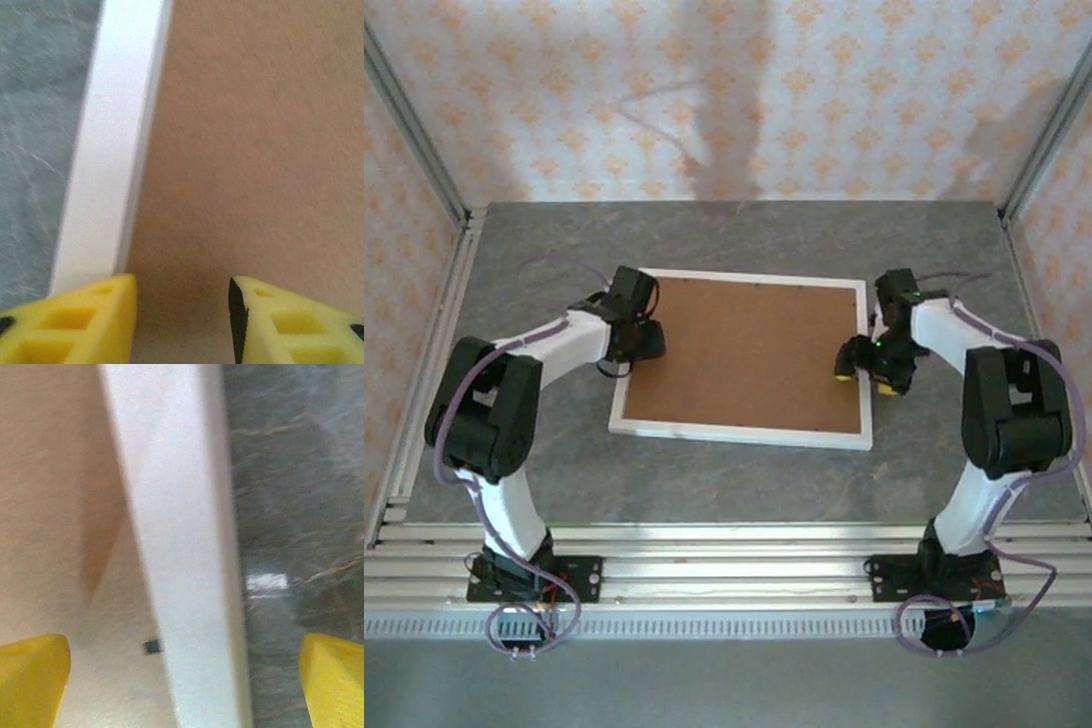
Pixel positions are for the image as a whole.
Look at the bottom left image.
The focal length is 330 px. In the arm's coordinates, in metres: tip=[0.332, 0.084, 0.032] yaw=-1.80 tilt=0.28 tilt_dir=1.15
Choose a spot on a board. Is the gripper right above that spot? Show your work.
Board: pixel (2, 478)
Spot straight below the gripper: (194, 616)
Gap right in the picture ~ -0.061 m
Gap up in the picture ~ 0.043 m
Picture right, in the arm's axes = (cos(yaw), sin(yaw)) = (cos(-1.80), sin(-1.80)) = (-0.227, -0.974)
Picture up, in the arm's axes = (-sin(yaw), cos(yaw)) = (0.974, -0.227)
Move = gap right * picture right + gap up * picture up = -0.061 * (-0.227, -0.974) + 0.043 * (0.974, -0.227) = (0.056, 0.050) m
Goal = tip + move = (0.332, 0.084) + (0.056, 0.050) = (0.388, 0.134) m
Length of the move = sqrt(0.056**2 + 0.050**2) = 0.075 m
Lined up (within 0.02 m)? 0.075 >= 0.02, so no
